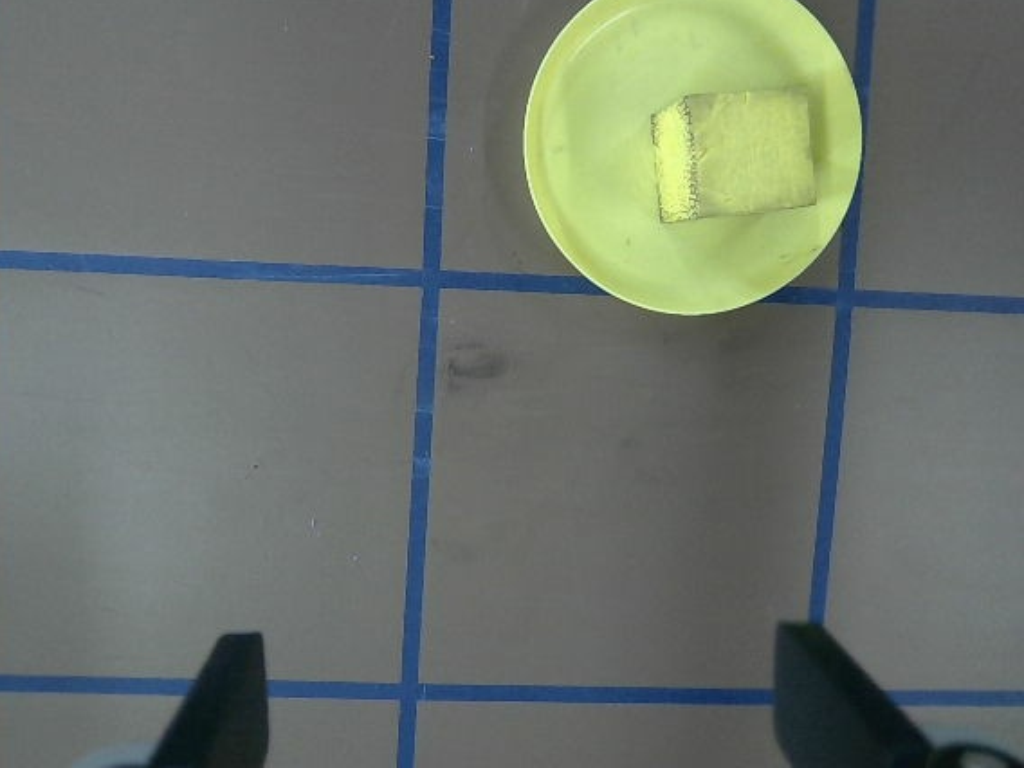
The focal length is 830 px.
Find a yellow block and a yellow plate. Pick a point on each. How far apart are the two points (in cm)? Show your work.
Yellow block: at (740, 154), depth ~ 40.4 cm
Yellow plate: at (592, 119), depth ~ 45.9 cm
Gap across the image ~ 7.0 cm
Depth gap = 45.9 - 40.4 = 5.5 cm
Total distance = sqrt(gap across the image**2 + depth gap**2) = sqrt(7.0**2 + 5.5**2) = 8.9 cm
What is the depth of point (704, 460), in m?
0.48
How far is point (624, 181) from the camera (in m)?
0.46
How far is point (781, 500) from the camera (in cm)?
48.6
